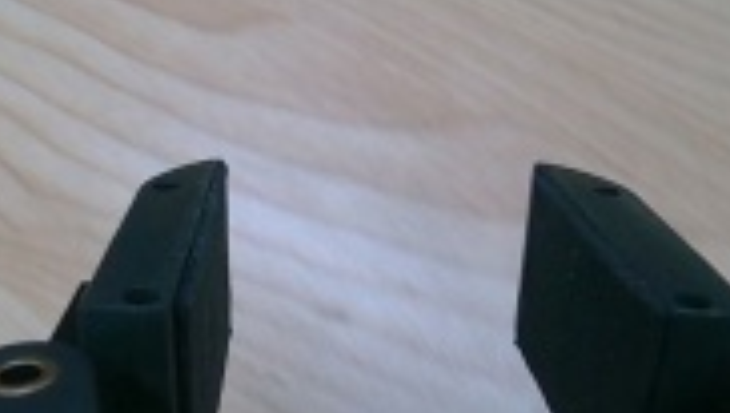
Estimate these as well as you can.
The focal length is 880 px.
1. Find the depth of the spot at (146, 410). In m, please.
0.074 meters.
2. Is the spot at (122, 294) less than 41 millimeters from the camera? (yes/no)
No.
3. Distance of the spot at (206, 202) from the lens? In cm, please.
9.4 centimeters.
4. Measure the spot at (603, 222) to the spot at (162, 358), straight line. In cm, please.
4.4 centimeters.
